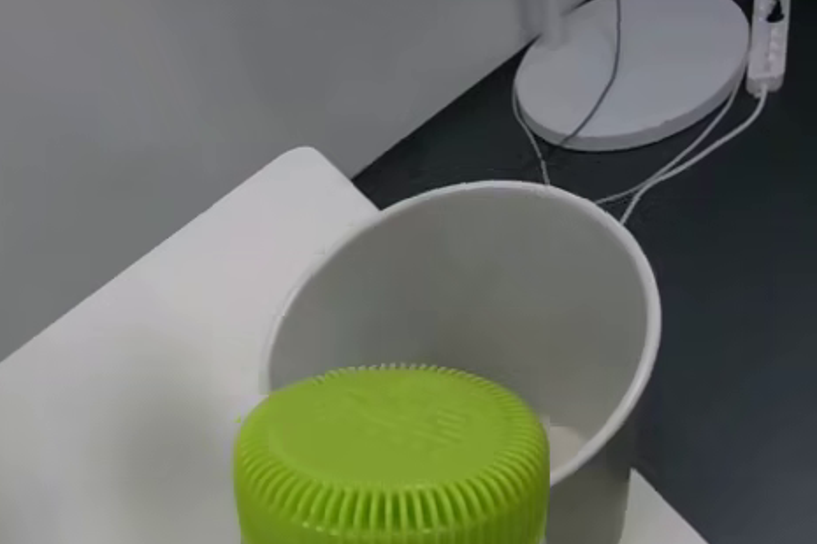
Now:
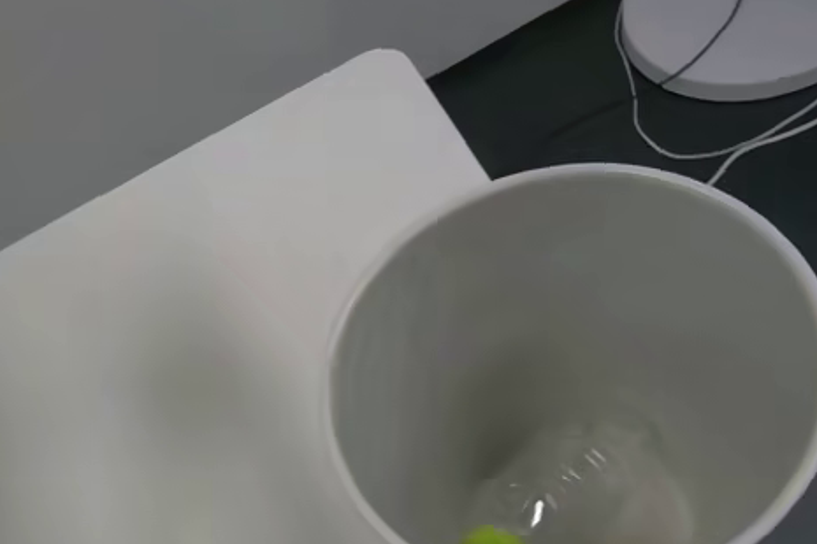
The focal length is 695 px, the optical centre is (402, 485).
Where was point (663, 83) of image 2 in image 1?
[563, 143]
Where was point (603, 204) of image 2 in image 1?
[467, 214]
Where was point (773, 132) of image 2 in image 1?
[670, 167]
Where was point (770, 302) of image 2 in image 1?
[608, 259]
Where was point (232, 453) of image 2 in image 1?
[213, 506]
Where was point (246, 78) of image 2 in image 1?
[189, 203]
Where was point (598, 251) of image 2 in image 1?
[475, 254]
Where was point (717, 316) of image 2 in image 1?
[580, 285]
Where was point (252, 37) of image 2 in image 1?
[189, 168]
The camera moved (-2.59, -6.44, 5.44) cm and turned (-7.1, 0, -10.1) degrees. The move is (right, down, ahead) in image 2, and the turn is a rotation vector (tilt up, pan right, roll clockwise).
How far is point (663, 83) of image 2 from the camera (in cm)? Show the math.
In image 1: (563, 143)
Lens distortion: small
With the camera's turn undone = (563, 143) rotated by (7.1, 0, 10.1) degrees = (644, 66)
Parallax in x = 644 - 663 = -19 px
Pixels from centre = 644 - 402 = 242 px
Depth = (focal length · move right - pixels from centre · move ahead) / parallax = (695 · (-2.59) - 242 · 5.44) / (-19) = (-1800.05 - 1316.48) / (-19) = -3116.53 / (-19) = 164.0 cm
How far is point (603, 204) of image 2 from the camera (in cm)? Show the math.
In image 1: (467, 214)
Lens distortion: small
With the camera's turn undone = (467, 214) rotated by (7.1, 0, 10.1) degrees = (528, 127)
Parallax in y = 127 - 204 = -77 px
Pixels from centre = 127 - 485 = -358 px
Depth = (focal length · move down - pixels from centre · move ahead) / parallax = (695 · (-6.44) - (-358) · 5.44) / (-77) = (-4475.8 - (-1947.52)) / (-77) = -2528.28 / (-77) = 32.8 cm
